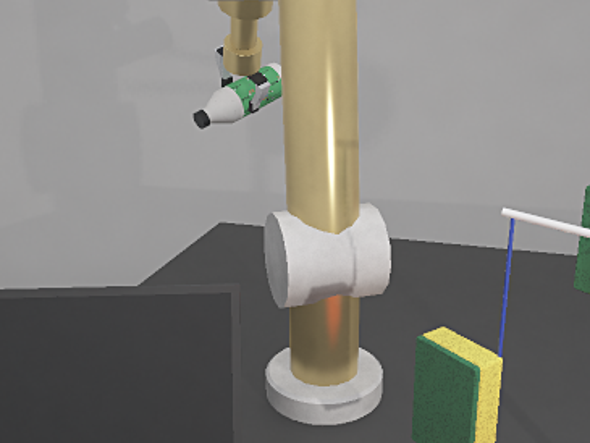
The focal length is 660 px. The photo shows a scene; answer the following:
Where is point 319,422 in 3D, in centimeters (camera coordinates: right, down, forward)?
(2.8, 22.9, 75.5)

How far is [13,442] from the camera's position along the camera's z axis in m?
0.679

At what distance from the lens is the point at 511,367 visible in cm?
87.0

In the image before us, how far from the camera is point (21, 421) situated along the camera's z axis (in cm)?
68.0

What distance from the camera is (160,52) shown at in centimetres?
243.5

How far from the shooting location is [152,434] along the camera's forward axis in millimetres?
682

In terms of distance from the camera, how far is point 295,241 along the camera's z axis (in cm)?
70.5

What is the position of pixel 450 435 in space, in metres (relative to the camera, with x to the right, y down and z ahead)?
(0.127, 0.175, 0.538)

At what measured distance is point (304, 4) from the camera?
2.185 feet

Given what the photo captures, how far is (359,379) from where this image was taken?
2.582 ft

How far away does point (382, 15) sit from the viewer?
96.87 inches

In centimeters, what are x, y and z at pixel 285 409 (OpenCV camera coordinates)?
(-1.0, 21.8, 77.0)
